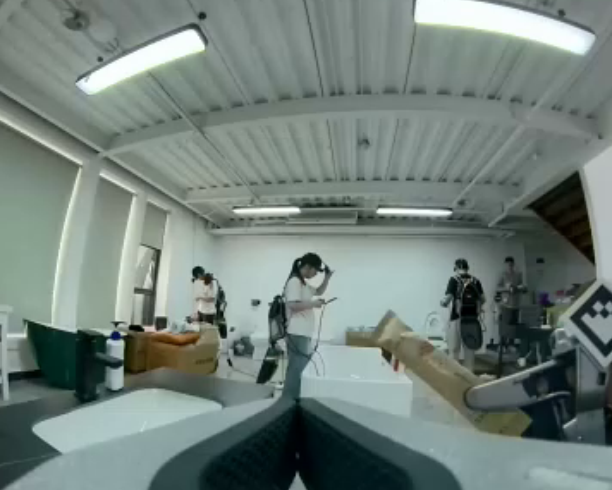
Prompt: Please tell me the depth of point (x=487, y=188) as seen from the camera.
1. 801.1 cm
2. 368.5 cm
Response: 2

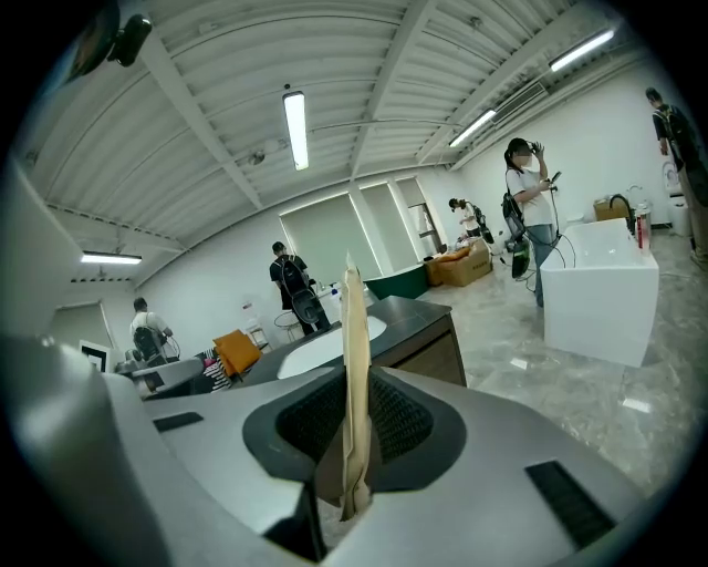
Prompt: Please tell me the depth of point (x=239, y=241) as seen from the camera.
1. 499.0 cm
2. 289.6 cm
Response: 2

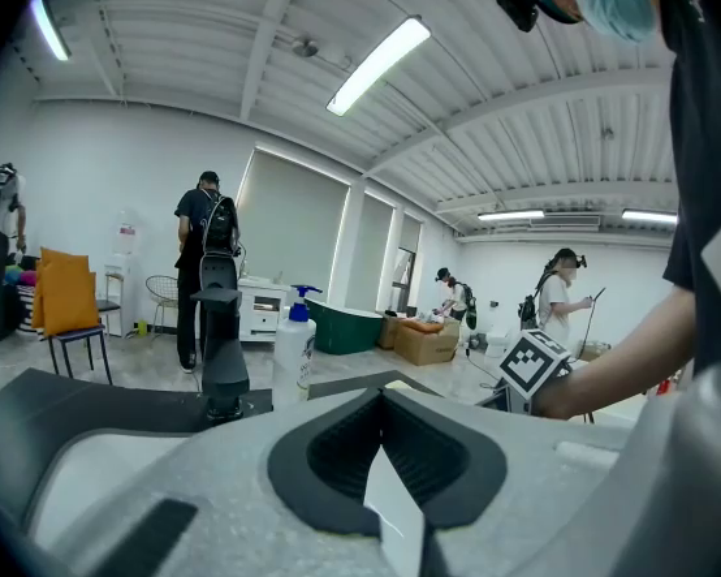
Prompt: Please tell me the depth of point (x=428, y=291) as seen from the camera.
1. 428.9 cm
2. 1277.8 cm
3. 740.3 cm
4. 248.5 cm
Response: 1

